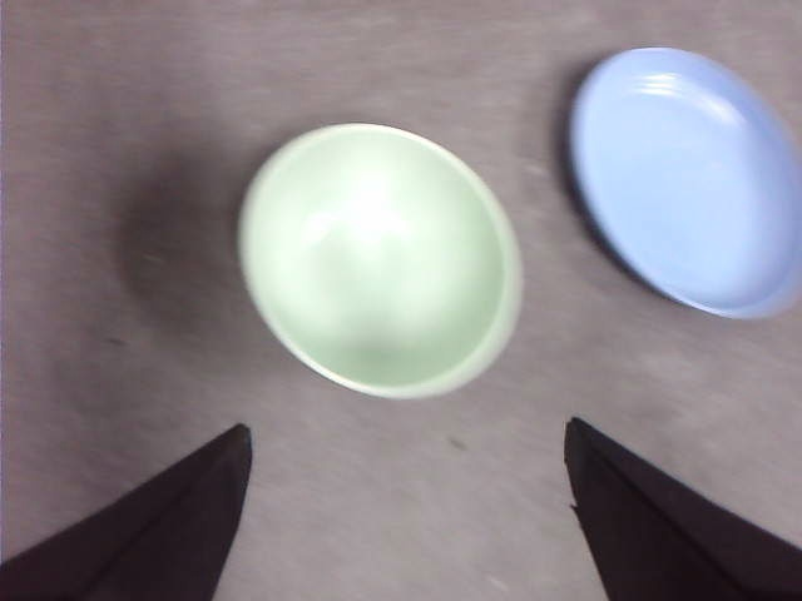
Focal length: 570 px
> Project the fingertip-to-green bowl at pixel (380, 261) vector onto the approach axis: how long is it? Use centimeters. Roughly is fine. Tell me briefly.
Roughly 21 centimeters ahead of the tips.
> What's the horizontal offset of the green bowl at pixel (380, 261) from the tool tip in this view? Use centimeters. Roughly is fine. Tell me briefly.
That's 2 centimeters left.
